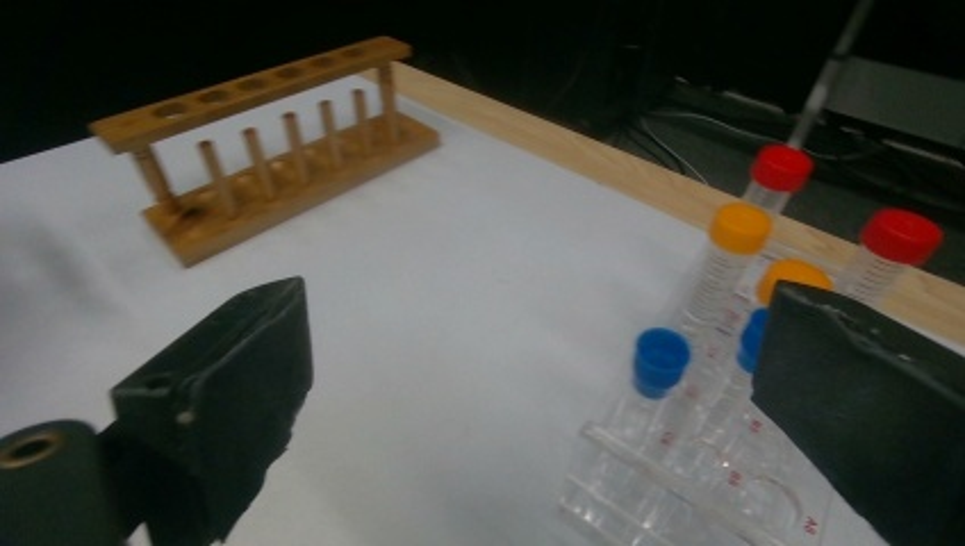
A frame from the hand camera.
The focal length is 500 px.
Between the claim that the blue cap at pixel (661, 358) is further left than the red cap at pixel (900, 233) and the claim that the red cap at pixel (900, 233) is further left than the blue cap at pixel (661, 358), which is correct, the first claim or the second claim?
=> The first claim
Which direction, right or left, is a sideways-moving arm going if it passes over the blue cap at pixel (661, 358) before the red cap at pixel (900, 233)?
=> Right
